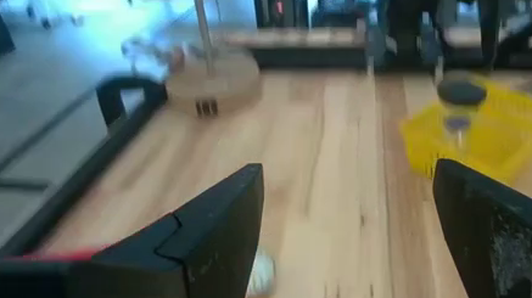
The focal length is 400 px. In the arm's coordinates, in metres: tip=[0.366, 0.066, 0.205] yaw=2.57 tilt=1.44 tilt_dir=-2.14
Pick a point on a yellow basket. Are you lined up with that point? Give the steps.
Yellow basket: at (514, 118)
Where the gripper would land, going straight down: below the picture
Offset right in the picture ≈ 0.209 m
Offset up in the picture ≈ 0.311 m
Picture right, in the arm's axes = (cos(yaw), sin(yaw)) = (cos(2.57), sin(2.57)) = (-0.841, 0.541)
Picture up, in the arm's axes = (-sin(yaw), cos(yaw)) = (-0.541, -0.841)
Move = offset right × picture right + offset up × picture up = 0.209 × (-0.841, 0.541) + 0.311 × (-0.541, -0.841) = (-0.344, -0.148) m
Goal = tip + move = (0.366, 0.066) + (-0.344, -0.148) = (0.022, -0.082) m
Length of the move = √((-0.344)² + (-0.148)²) = 0.374 m
Lined up (within 0.02 m)? 0.374 ≥ 0.02, so no
